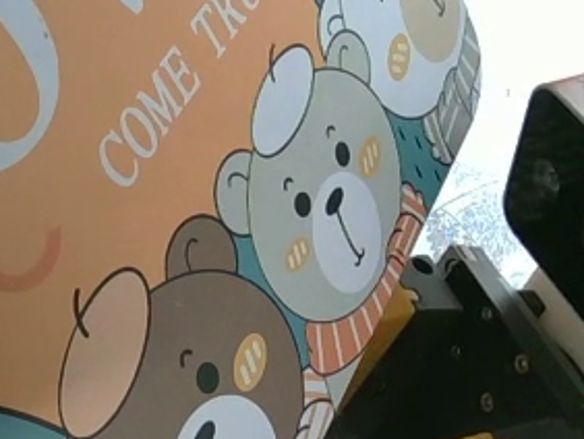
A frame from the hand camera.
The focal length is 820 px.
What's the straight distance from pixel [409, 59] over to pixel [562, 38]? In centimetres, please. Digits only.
29.7
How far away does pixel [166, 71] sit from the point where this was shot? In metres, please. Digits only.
0.109
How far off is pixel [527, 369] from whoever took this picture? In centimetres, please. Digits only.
19.6
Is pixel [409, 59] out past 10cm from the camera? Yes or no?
Yes
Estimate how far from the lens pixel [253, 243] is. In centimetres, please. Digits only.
12.6
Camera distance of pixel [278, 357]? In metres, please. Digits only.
0.132
